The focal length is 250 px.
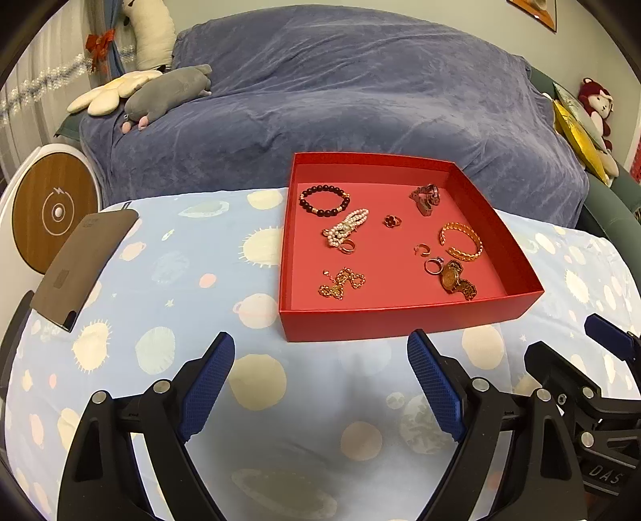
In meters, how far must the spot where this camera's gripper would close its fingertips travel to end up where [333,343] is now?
0.069

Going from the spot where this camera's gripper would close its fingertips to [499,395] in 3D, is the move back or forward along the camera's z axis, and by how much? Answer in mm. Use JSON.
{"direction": "back", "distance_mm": 73}

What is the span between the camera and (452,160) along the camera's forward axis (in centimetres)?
64.7

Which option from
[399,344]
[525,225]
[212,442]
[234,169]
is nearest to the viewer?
[212,442]

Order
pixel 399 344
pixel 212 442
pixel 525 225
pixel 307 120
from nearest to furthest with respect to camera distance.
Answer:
1. pixel 212 442
2. pixel 399 344
3. pixel 525 225
4. pixel 307 120

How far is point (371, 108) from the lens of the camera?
63.9cm

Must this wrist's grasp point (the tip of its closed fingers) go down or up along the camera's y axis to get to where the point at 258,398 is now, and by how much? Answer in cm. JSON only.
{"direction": "down", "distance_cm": 6.1}

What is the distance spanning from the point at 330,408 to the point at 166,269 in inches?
8.65

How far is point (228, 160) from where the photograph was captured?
69.1 cm

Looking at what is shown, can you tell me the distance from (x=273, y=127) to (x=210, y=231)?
51.9cm

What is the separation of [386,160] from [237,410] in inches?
13.45

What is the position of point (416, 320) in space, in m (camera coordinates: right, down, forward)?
(0.071, 0.038, 0.175)

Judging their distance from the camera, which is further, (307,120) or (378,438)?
(307,120)

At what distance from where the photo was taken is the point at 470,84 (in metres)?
0.771

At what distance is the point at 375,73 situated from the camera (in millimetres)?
782

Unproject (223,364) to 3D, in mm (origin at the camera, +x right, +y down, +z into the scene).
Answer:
(-40, 39, 91)

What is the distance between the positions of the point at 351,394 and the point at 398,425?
0.044 meters

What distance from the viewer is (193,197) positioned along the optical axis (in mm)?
327

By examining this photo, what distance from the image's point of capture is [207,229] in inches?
11.03

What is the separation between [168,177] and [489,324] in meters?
0.952

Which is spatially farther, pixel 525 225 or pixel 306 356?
pixel 525 225

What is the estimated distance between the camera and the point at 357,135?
641 mm

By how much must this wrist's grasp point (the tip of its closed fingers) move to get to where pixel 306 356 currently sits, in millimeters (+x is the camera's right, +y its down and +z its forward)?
(-12, 33, 56)

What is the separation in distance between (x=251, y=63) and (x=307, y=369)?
1273 millimetres

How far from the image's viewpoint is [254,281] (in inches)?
9.14

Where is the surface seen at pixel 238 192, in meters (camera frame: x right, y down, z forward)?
(-0.121, -0.111, 0.332)

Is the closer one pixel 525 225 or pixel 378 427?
pixel 378 427
